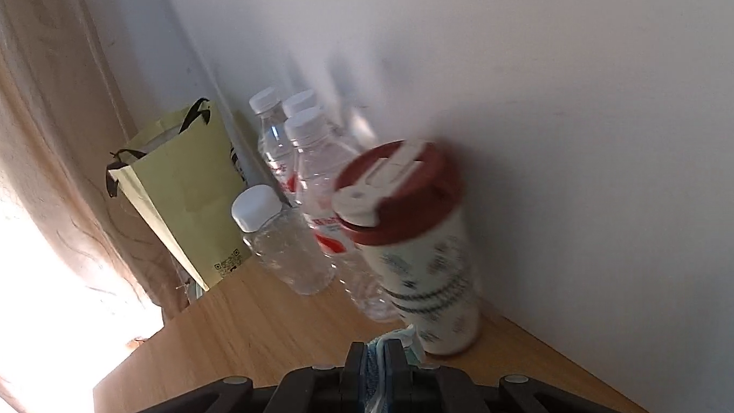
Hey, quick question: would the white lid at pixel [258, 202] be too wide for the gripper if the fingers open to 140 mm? No.
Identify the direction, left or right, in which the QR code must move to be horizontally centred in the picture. right
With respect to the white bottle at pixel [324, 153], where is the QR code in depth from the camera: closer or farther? farther
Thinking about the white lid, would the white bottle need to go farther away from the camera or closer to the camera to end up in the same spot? farther
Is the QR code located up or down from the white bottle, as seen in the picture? down
